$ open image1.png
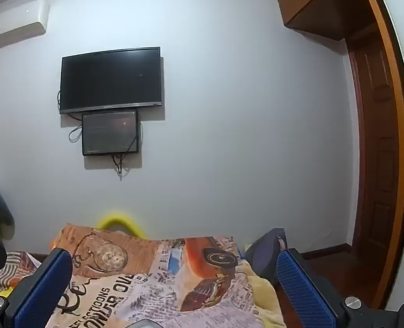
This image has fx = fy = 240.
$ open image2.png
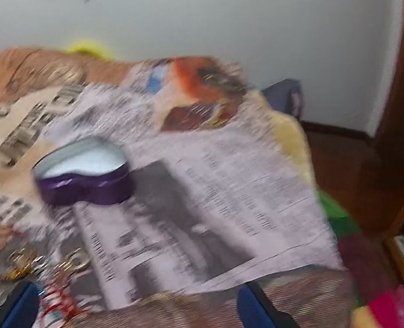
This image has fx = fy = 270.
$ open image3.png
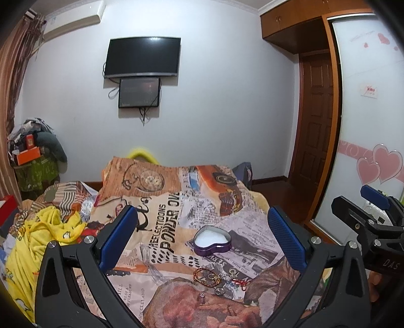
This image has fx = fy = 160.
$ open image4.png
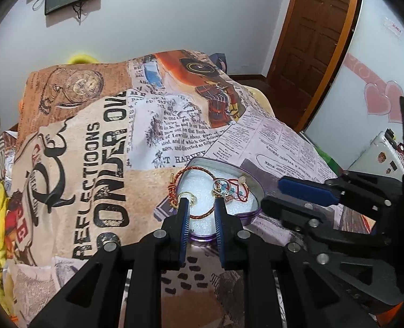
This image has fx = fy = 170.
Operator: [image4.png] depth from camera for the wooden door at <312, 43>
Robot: 3.5 ft
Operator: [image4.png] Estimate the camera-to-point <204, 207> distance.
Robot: 0.6 ft
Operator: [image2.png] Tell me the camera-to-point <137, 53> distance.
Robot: 4.6 ft
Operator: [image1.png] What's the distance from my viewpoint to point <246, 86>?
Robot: 5.7 ft
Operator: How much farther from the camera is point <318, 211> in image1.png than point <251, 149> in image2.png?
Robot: 5.1 ft
